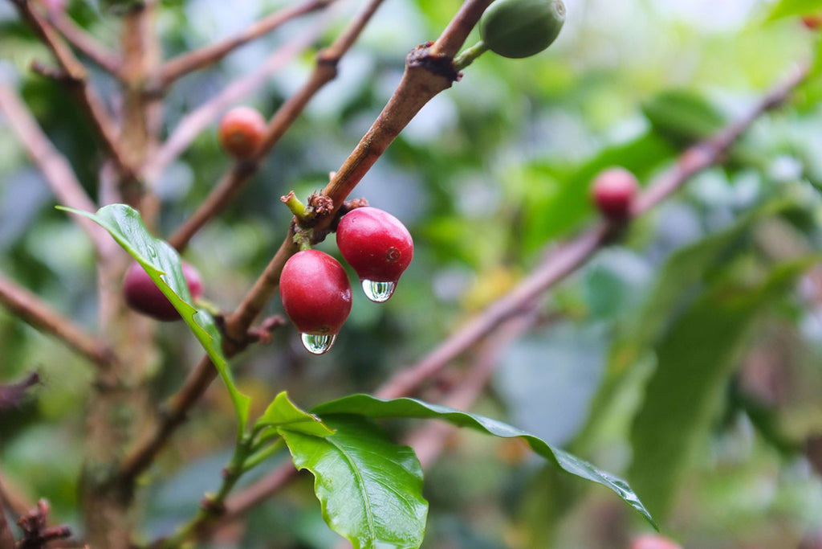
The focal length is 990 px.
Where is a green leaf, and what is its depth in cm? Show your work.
Location: (484, 426)
Endpoints: (316, 407), (652, 518)
Span in the image = √((652 − 316)² + (518 − 407)²) = 354 px
Physical span ≈ 6.2 cm
Depth = focal length × physical span ÷ span in the image = 990 × 6.2 ÷ 354 = 17.3 cm
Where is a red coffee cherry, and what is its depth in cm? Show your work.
Location: (315, 297)
Endpoints: (307, 249), (323, 351)
Span in the image = √((323 − 307)² + (351 − 249)²) = 103 px
Physical span ≈ 1.8 cm
Depth = focal length × physical span ÷ span in the image = 990 × 1.8 ÷ 103 = 17.3 cm
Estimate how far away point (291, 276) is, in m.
0.17
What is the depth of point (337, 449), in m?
0.17
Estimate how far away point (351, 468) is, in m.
0.17
